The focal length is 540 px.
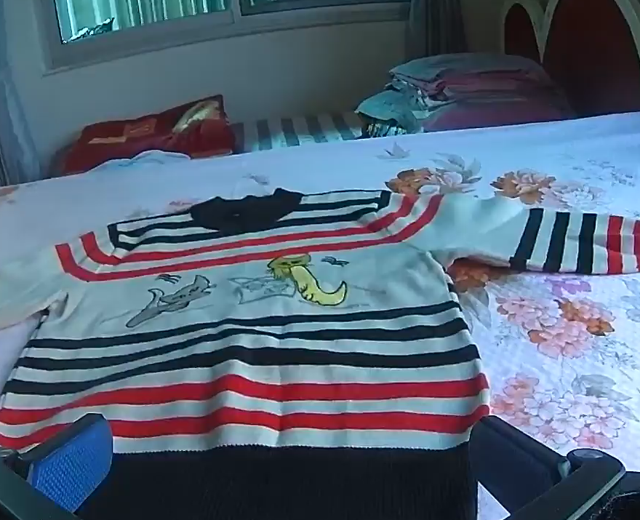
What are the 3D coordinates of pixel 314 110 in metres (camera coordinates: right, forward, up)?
(-0.020, 2.330, 0.657)

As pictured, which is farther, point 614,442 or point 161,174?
point 161,174

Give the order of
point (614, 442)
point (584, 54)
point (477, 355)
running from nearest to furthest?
point (614, 442), point (477, 355), point (584, 54)

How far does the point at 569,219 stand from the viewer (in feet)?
2.130

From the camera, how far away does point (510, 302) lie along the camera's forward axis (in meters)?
0.527

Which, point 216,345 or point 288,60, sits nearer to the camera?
point 216,345

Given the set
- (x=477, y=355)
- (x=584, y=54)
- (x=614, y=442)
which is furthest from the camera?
(x=584, y=54)

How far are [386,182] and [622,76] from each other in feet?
3.647

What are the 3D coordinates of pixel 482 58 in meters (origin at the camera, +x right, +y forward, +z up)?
(0.531, 1.629, 0.658)

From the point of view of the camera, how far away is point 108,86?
85.45 inches

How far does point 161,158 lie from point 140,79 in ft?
3.215

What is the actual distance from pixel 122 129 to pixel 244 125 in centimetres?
51.1

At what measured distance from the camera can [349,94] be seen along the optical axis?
91.14 inches

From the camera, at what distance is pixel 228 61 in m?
2.203

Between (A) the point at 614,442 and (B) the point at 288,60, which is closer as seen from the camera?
(A) the point at 614,442

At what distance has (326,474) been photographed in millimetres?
358

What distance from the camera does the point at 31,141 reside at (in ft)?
7.164

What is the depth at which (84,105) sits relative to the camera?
2183mm

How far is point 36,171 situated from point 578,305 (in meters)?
2.320

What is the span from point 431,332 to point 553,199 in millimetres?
362

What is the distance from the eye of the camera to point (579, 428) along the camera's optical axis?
1.224 ft

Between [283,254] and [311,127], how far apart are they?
1565 mm

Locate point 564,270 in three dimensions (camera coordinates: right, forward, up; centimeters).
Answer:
(27.5, 56.6, -1.0)
